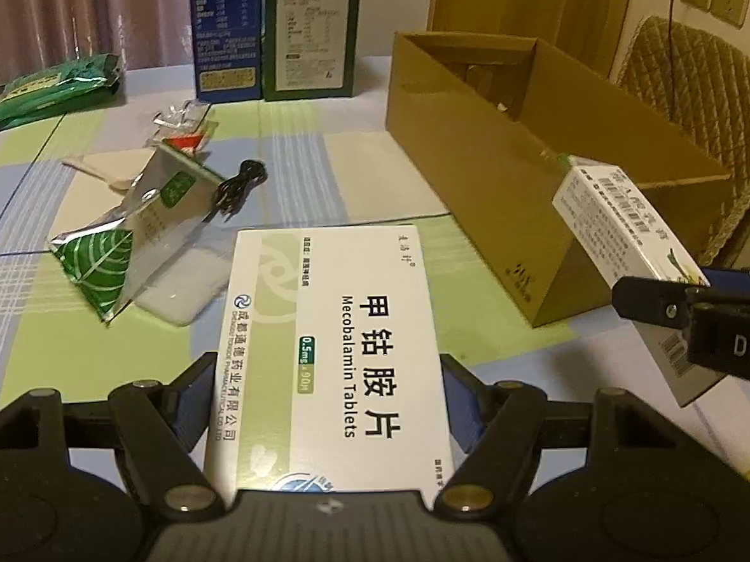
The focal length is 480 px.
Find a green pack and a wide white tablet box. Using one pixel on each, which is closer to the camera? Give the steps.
Green pack: at (54, 93), depth ≈ 56.8 cm
Wide white tablet box: at (334, 344), depth ≈ 14.4 cm
Comparison: 14.4 < 56.8
Answer: wide white tablet box
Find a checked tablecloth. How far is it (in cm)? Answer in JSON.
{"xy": [16, 287], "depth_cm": 35.1}
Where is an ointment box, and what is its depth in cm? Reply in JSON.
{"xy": [626, 248], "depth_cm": 18.3}
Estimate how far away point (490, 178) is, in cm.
37.6
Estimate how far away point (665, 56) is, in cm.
71.3
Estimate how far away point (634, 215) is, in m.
0.194
